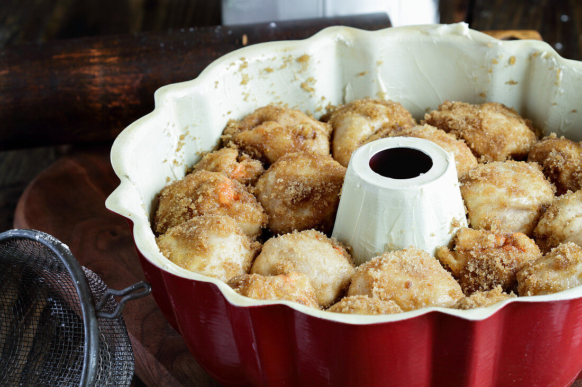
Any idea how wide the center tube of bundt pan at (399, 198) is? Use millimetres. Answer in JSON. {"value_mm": 64}
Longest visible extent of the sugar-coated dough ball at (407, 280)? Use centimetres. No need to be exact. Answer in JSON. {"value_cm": 5}
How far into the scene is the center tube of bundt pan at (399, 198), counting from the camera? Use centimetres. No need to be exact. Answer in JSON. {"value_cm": 45}
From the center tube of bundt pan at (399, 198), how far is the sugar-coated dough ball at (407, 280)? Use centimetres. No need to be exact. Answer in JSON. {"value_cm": 4}
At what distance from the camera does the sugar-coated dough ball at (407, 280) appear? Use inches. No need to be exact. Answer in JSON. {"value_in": 17}
